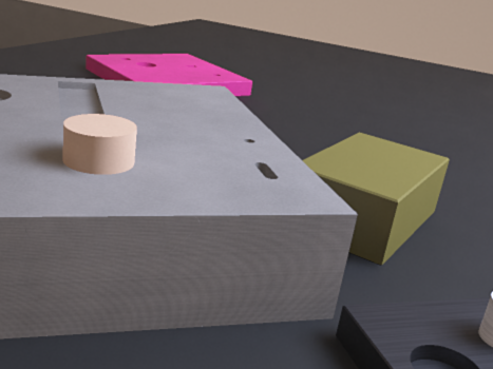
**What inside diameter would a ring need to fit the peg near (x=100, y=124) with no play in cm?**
Around 2.5 centimeters

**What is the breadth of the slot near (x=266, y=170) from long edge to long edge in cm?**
Around 0.5 centimeters

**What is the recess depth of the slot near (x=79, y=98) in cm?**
Around 0.4 centimeters

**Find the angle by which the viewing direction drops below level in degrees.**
Around 22°

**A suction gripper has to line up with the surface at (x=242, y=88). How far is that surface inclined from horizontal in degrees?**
Around 90°

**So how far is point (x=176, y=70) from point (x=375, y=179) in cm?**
Around 27.9 centimeters

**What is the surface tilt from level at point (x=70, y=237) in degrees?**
Around 90°

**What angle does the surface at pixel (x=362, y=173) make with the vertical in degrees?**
Around 90°

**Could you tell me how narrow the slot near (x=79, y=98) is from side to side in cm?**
Around 1.9 centimeters

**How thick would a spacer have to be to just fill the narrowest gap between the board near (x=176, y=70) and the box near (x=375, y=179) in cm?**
Around 17.4 centimeters

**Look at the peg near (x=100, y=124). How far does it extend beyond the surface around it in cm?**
Around 1.4 centimeters

